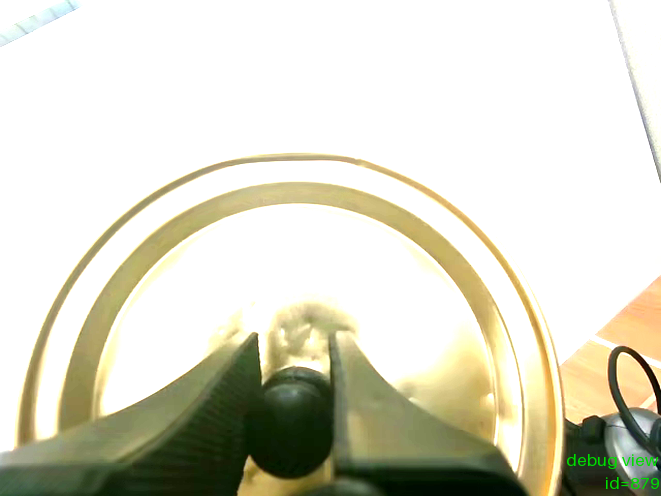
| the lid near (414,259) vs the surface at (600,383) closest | The lid near (414,259). |
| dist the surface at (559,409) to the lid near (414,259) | 7 cm. |
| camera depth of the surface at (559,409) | 13 cm. |
